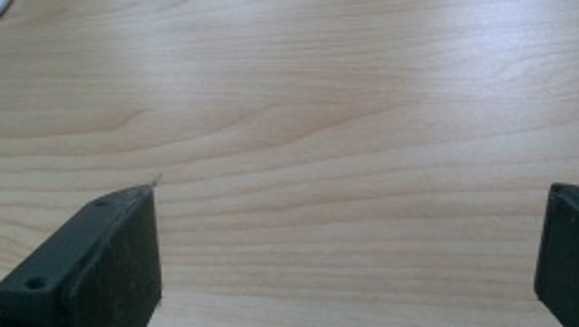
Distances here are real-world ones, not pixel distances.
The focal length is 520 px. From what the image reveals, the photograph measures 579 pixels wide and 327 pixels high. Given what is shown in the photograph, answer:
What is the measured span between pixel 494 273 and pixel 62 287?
0.114 meters

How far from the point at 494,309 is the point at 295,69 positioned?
0.438ft

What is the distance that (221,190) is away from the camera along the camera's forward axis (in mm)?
185

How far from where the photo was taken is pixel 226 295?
15.4 cm

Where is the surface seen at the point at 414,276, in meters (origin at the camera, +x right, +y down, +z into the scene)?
(0.036, 0.032, 0.144)

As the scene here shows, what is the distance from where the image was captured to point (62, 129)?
0.762 ft

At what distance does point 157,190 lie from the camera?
0.192m

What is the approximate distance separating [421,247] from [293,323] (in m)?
0.044

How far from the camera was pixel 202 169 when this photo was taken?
0.194 meters

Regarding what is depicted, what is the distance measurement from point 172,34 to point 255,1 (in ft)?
0.155

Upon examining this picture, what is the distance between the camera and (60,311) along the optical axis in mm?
65

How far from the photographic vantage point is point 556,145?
0.166 m

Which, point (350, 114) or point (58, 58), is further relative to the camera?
point (58, 58)

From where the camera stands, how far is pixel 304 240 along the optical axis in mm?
161

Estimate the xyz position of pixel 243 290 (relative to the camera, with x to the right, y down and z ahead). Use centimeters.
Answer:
(-1.4, 3.8, 15.3)

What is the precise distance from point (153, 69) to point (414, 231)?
15.5 centimetres

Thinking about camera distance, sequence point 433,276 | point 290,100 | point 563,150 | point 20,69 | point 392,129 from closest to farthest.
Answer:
point 433,276
point 563,150
point 392,129
point 290,100
point 20,69

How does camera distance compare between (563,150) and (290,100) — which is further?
(290,100)

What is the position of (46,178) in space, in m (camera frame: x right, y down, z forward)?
(-0.097, 0.006, 0.210)

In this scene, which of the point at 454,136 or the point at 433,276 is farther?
the point at 454,136

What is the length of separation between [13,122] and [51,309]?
21.0 cm

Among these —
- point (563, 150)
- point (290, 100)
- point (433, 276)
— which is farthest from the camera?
point (290, 100)

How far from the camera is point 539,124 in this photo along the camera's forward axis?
6.84 inches
